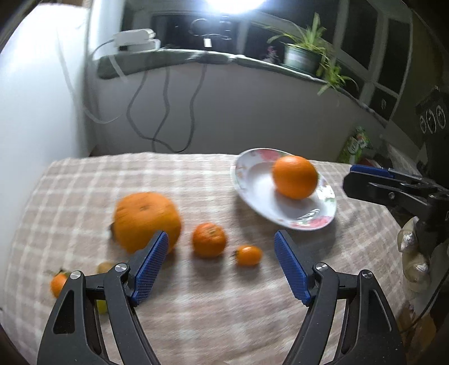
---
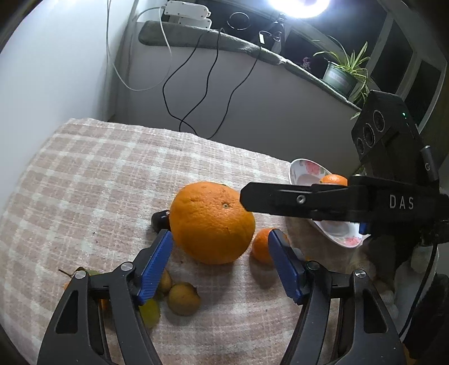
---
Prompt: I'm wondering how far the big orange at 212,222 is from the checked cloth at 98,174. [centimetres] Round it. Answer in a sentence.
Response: The segment joining the checked cloth at 98,174 and the big orange at 212,222 has a length of 15 cm.

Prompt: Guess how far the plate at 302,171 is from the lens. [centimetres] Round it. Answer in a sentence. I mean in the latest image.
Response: The plate at 302,171 has a depth from the camera of 27 cm.

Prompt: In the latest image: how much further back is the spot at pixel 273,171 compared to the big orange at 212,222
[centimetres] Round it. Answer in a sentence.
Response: The distance from the camera to the spot at pixel 273,171 exceeds that to the big orange at 212,222 by 17 cm.

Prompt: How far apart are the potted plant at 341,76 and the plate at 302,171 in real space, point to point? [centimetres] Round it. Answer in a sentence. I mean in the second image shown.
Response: distance from the potted plant at 341,76 to the plate at 302,171 is roughly 55 cm

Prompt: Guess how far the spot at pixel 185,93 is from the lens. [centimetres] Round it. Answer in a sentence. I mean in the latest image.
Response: Looking through the camera, the spot at pixel 185,93 is about 44 cm away.

